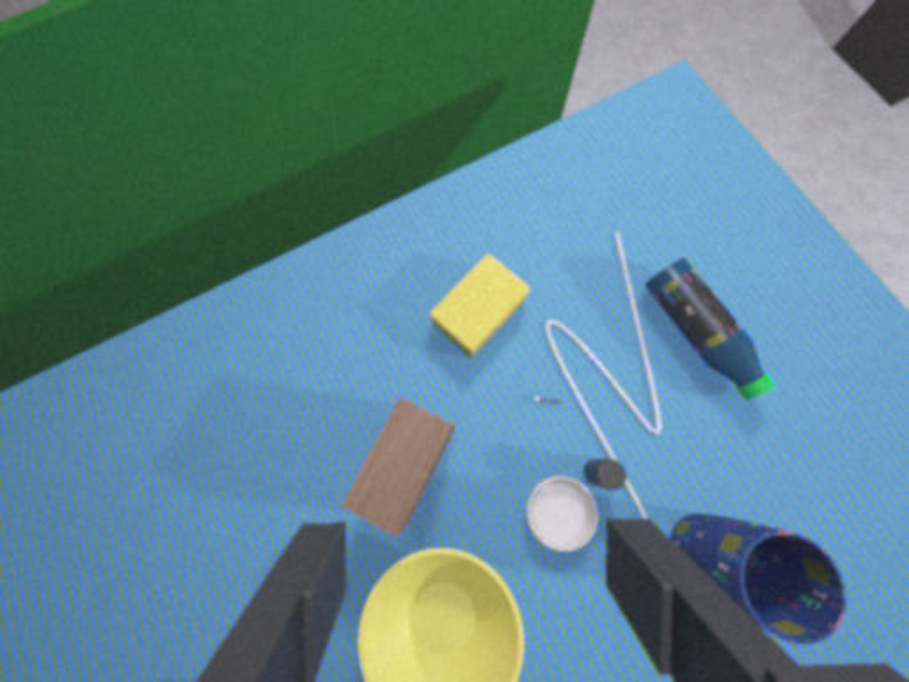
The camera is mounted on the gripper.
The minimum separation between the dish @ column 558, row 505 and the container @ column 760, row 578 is 0.075 m.
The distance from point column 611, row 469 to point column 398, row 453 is 0.194 m.
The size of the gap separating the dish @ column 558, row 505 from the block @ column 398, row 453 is 0.095 m.
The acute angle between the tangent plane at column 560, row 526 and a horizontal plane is 0 degrees.
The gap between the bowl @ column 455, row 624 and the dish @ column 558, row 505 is 0.053 m.
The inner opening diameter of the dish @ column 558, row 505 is 0.063 m.
